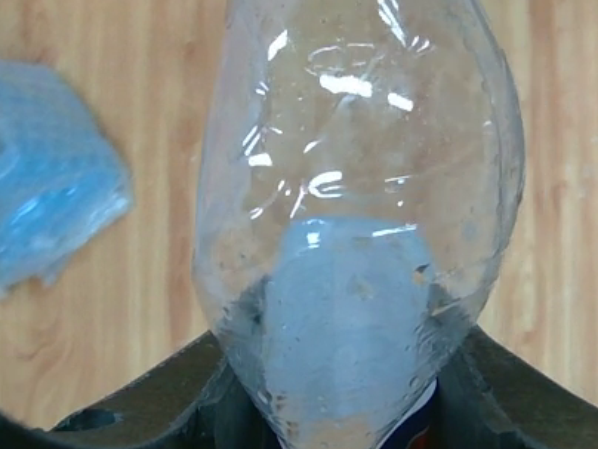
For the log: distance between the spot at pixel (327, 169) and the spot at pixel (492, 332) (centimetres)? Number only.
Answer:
26.2
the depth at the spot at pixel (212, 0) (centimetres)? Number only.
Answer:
37.3
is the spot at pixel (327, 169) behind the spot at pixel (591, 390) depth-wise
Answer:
no
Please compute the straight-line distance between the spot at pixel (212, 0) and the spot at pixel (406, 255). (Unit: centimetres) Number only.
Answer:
32.6
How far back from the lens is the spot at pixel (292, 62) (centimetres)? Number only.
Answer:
8.0
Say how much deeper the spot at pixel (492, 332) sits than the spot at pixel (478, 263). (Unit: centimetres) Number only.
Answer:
22.7
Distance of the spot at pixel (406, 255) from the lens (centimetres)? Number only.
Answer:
8.2
